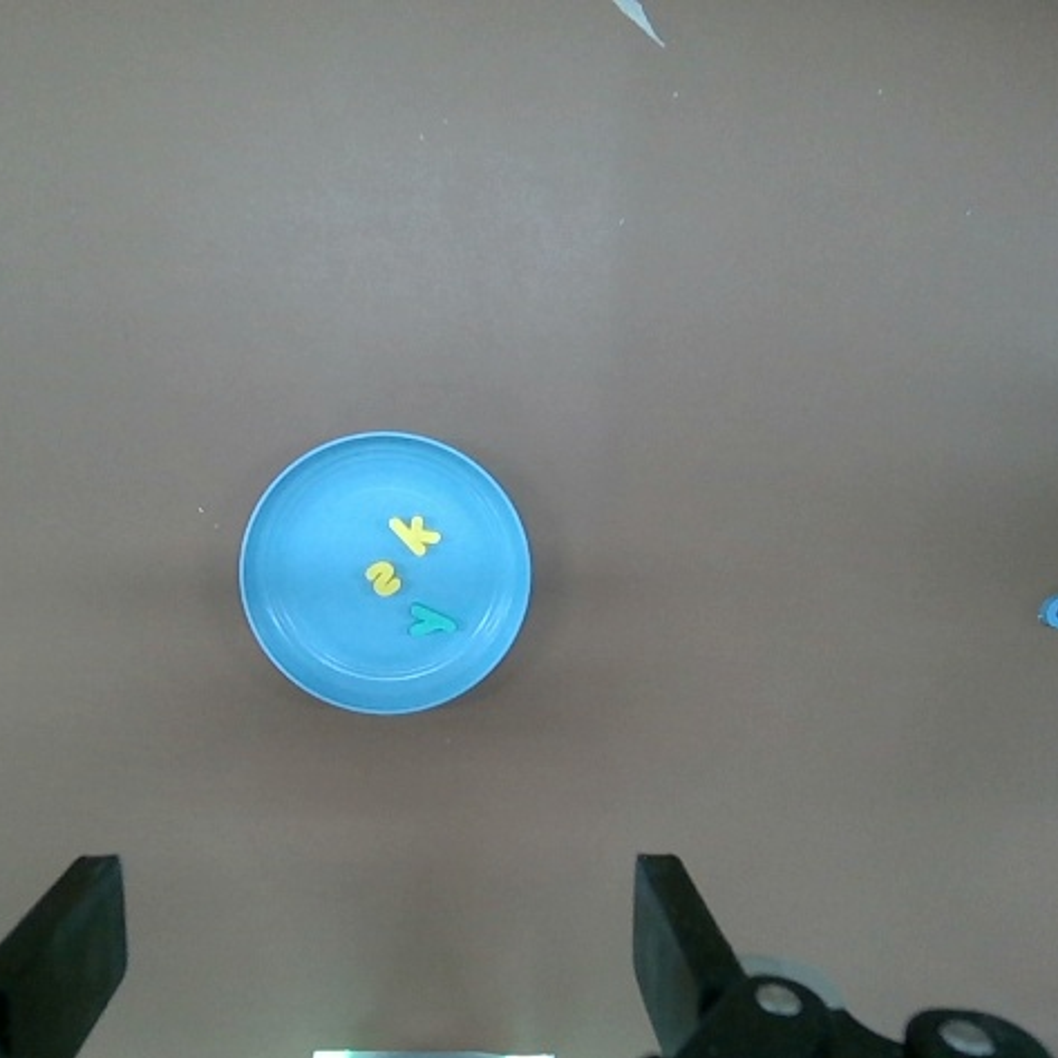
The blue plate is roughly 7.8 inches across.
